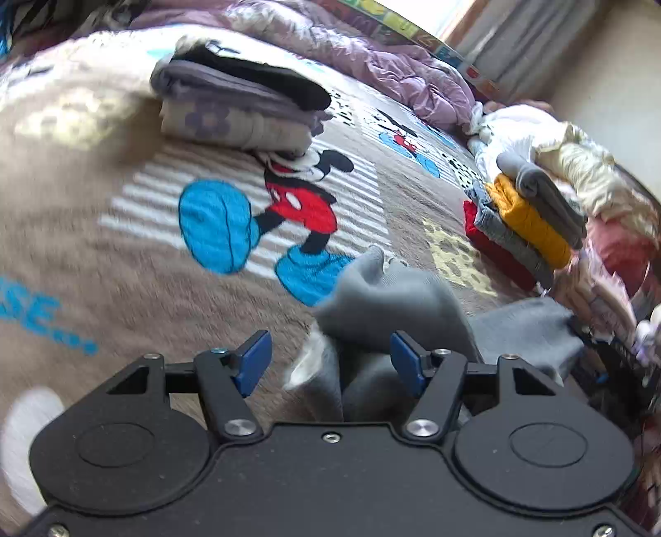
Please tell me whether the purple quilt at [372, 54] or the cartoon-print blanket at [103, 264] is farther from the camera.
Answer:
The purple quilt
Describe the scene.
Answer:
A dark two-fingered gripper with blue pads is in front of a rumpled grey cloth on a bed. The bed has a brown cartoon-print cover, with two stacks of folded fabric on it. A shiny lilac quilt and other bedding are bunched up toward the back and right.
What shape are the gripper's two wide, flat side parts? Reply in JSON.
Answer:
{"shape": "round"}
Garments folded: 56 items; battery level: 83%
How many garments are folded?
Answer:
56 items
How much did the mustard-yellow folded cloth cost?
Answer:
Can't tell from the photo.
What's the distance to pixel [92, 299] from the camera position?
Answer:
About 159 millimetres
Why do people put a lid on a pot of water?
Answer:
A lid traps heat, so the water boils faster.
